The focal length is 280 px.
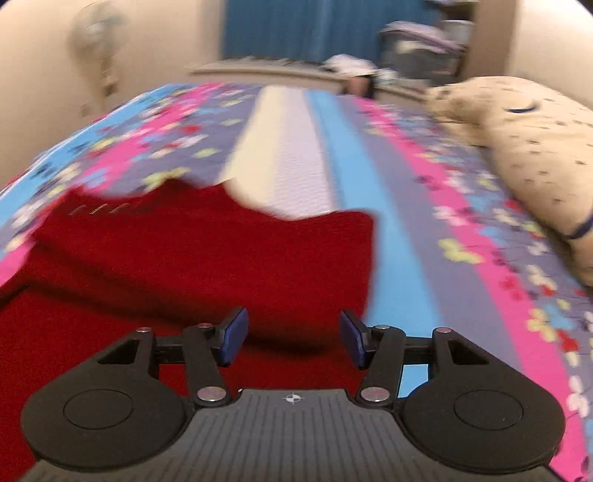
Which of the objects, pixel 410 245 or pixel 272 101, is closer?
pixel 410 245

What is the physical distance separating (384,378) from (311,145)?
636 millimetres

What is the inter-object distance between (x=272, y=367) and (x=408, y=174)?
1.822 ft

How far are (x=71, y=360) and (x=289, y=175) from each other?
1.476 ft

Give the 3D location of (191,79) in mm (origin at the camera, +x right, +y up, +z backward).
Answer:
(-707, 1162, -1569)

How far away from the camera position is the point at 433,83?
1.575 metres

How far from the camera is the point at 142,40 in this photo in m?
1.270

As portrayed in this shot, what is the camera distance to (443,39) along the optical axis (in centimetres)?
135.4

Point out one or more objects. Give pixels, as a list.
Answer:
- cream patterned pillow [526, 148]
- sweater [204, 259]

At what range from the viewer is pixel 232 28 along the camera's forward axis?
1.782 m

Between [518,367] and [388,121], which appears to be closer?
[518,367]

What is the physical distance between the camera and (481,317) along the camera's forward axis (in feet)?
0.986

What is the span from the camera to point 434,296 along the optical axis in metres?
0.322

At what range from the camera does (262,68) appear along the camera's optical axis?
5.234 ft

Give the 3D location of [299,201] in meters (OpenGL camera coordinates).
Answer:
(0.009, 0.076, -0.444)

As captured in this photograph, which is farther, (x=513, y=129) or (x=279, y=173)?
(x=513, y=129)

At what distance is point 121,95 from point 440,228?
2140mm

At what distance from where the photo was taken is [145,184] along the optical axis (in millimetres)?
437
